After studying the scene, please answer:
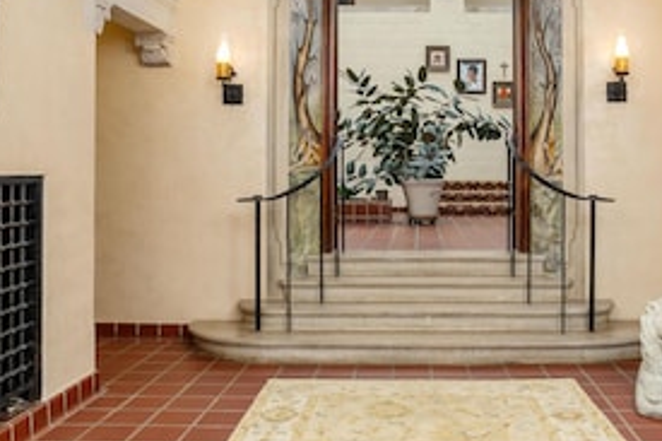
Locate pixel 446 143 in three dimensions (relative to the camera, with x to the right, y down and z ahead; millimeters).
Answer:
(1063, -705, 6450)

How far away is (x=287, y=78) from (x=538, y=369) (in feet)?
8.44

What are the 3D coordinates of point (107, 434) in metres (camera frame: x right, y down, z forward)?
(-0.99, 0.96, 3.48)

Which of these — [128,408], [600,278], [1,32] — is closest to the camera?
[1,32]

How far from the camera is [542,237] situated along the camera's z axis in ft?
17.2

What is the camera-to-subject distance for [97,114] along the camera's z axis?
5303 millimetres

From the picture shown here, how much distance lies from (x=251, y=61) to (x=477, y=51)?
6.29 metres

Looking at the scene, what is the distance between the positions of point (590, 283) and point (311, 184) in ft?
6.87

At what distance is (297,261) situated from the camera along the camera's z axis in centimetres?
529

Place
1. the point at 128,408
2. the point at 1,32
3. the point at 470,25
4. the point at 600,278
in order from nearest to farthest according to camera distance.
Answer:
the point at 1,32 < the point at 128,408 < the point at 600,278 < the point at 470,25

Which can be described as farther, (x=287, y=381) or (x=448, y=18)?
(x=448, y=18)

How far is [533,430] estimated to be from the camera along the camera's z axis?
3.24 meters

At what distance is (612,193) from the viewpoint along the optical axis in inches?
192

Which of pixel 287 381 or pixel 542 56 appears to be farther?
pixel 542 56

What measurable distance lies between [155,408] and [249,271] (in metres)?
1.52

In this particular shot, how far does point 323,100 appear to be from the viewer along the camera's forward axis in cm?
542

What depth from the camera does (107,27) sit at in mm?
5235

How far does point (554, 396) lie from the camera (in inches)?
145

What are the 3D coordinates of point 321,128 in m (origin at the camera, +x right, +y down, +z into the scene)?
(-0.05, -0.69, 5.39)

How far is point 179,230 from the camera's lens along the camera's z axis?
5.22 metres

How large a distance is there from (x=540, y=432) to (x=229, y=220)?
2.73 m

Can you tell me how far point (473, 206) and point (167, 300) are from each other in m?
5.65
